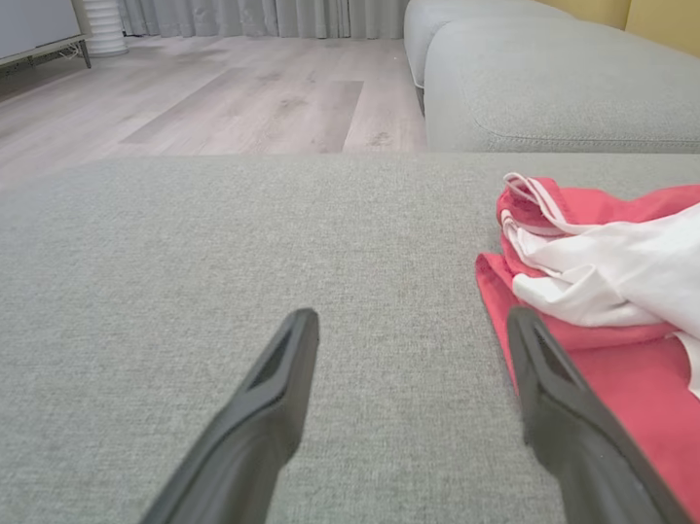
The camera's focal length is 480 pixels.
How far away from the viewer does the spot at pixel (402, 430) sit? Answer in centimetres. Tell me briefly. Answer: Roughly 17cm.
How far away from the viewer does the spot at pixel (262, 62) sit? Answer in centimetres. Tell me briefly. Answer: Roughly 270cm.
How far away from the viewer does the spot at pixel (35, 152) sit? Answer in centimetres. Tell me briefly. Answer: Roughly 158cm.
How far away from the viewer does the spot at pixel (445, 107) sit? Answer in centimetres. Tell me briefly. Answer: Roughly 90cm.
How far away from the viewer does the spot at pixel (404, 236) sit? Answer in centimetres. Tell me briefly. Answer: Roughly 27cm.
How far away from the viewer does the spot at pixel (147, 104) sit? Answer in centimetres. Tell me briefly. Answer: Roughly 202cm.
